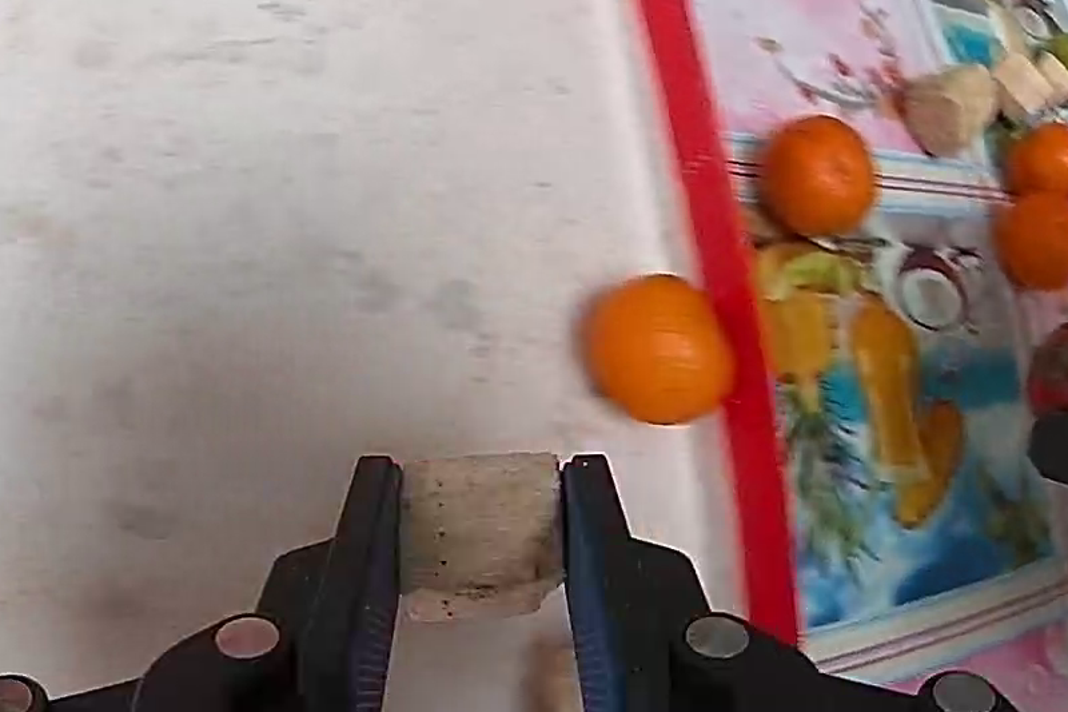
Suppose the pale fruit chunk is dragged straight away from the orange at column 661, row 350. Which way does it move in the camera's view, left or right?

Left.

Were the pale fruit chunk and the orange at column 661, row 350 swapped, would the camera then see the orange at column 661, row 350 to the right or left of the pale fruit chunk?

Left.

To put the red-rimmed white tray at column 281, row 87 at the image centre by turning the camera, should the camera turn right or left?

Left.

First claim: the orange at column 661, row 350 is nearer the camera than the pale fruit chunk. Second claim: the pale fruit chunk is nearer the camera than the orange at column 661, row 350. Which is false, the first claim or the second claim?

The first claim.

